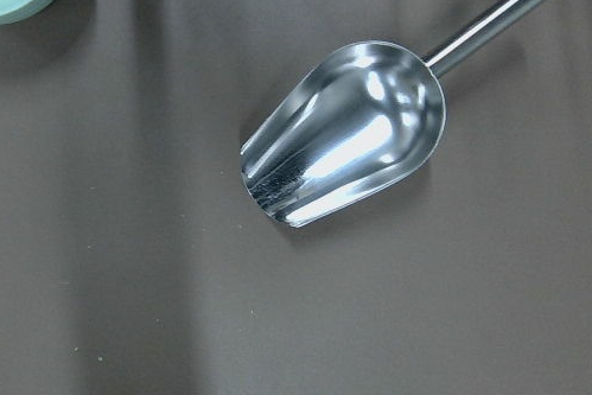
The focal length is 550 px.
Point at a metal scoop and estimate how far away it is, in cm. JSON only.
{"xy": [361, 121], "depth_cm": 38.2}
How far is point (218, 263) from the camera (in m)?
0.410
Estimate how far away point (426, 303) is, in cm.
39.9
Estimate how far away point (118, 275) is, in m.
0.413
